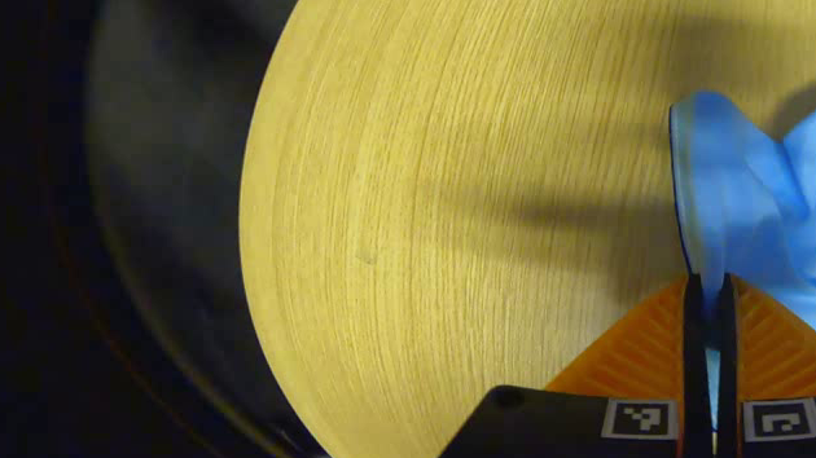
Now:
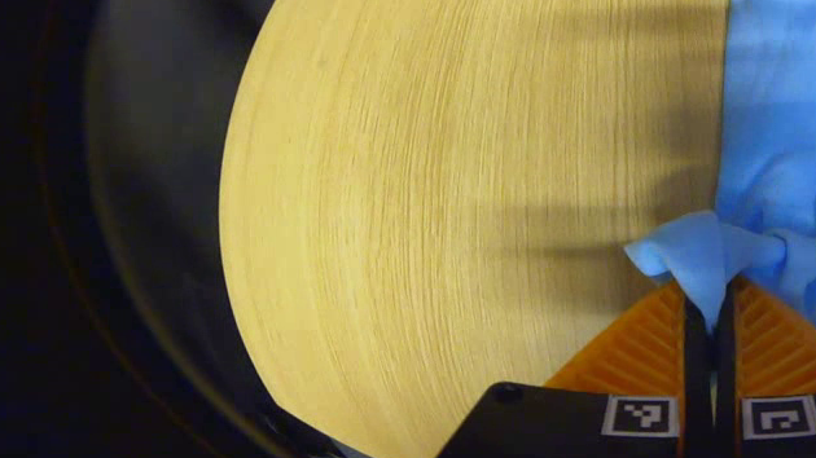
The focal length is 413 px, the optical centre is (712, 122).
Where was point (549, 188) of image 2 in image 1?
hidden
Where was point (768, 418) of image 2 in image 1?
on the gripper
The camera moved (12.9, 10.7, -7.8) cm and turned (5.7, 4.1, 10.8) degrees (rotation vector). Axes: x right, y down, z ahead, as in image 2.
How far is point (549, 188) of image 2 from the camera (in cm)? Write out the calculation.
Match in image 1: hidden, so can't triangulate
Depth ≈ 22.1 cm
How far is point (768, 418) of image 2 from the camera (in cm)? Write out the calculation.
Match in image 1: it moves with the camera, so can't triangulate
Depth ≈ 6.2 cm
